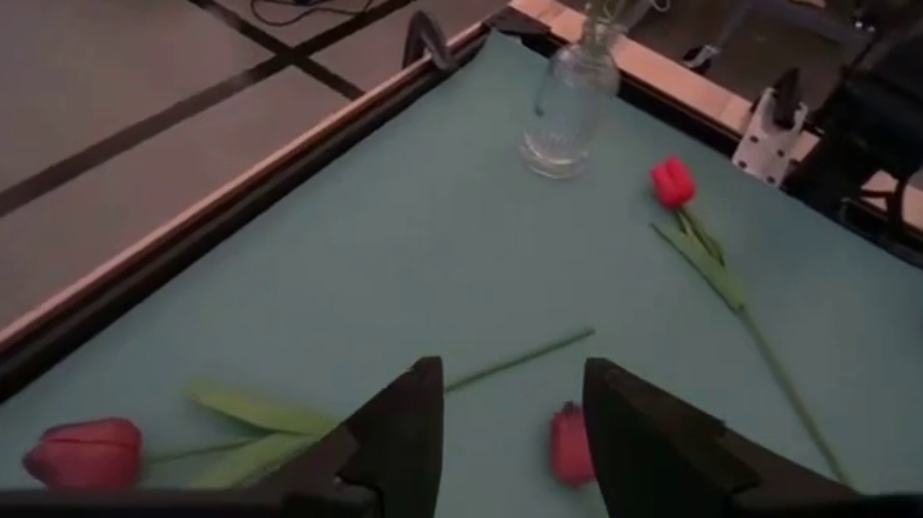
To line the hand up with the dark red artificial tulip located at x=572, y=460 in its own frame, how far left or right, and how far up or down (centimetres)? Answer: 4.8 centimetres to the right, then 14.2 centimetres down
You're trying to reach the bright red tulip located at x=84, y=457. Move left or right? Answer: Left
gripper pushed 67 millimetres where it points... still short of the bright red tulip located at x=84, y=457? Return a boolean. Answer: True
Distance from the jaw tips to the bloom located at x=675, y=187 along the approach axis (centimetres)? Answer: 38.9 centimetres
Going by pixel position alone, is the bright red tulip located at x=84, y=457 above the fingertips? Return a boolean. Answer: False
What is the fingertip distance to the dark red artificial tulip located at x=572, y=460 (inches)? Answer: 8.8 inches
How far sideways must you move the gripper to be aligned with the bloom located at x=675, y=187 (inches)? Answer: 6.8 inches to the right
